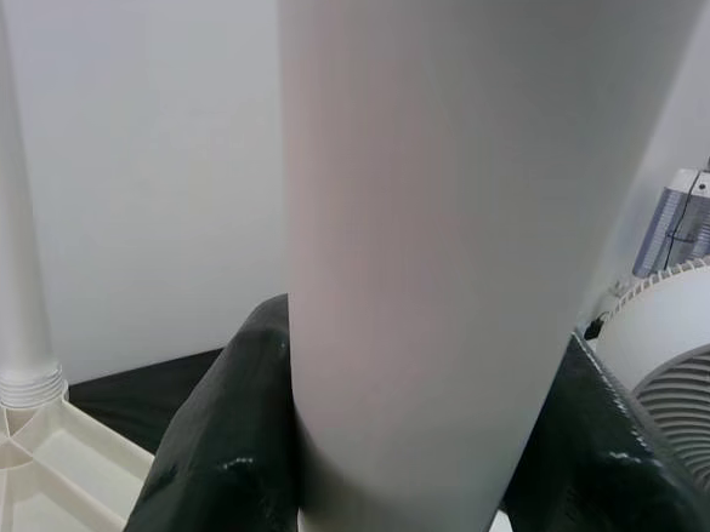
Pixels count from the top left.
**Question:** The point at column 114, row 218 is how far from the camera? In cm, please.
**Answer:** 43 centimetres.

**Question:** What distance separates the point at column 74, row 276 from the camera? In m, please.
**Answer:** Estimated at 0.41 metres.

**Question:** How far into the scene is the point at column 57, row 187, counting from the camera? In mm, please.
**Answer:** 390 millimetres or so.

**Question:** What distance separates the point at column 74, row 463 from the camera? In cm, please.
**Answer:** I'd say 39 centimetres.

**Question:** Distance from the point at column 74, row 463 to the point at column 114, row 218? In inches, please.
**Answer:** They're about 8 inches apart.

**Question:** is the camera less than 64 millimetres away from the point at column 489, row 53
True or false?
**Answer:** True.

